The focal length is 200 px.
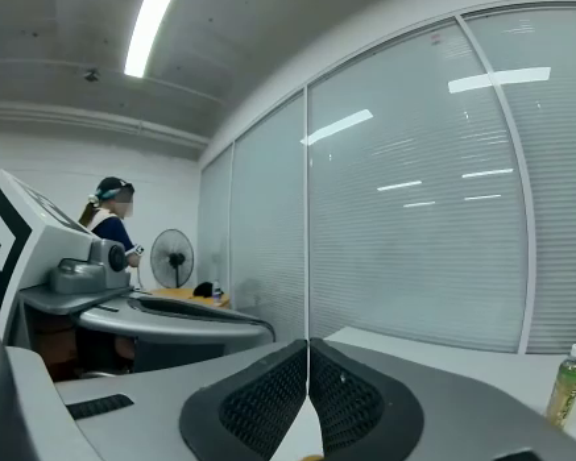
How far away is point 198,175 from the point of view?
117.50 inches

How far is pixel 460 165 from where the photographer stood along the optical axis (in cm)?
63.1

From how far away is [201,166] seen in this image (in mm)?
2927

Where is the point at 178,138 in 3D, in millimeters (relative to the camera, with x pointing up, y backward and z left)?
(1315, -2569, 1564)

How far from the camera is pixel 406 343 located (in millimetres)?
683

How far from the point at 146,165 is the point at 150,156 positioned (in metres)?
0.162

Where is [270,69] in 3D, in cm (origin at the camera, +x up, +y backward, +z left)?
(167.0, -177.3, 20.0)

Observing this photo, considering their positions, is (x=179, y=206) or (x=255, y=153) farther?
(x=179, y=206)

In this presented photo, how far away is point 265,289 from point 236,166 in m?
1.283

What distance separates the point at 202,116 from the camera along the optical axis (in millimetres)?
3022

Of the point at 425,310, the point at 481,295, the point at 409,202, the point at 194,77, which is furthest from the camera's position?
the point at 194,77

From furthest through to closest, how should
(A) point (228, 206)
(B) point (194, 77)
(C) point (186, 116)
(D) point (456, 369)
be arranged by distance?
(C) point (186, 116)
(B) point (194, 77)
(A) point (228, 206)
(D) point (456, 369)

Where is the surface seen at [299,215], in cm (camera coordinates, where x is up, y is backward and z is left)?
(9.8, -127.0, -7.5)

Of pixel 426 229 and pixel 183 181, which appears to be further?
pixel 183 181

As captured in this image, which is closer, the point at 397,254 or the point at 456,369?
the point at 456,369

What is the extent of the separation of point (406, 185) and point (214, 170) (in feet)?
7.685

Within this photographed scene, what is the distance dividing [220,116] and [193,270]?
2.230 meters

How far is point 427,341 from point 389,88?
1262mm

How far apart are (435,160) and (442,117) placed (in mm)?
211

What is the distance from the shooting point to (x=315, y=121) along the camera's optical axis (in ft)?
4.093

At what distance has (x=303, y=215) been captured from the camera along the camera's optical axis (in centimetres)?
124.8

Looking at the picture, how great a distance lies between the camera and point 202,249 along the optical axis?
8.491 ft

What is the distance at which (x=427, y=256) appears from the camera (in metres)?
0.712
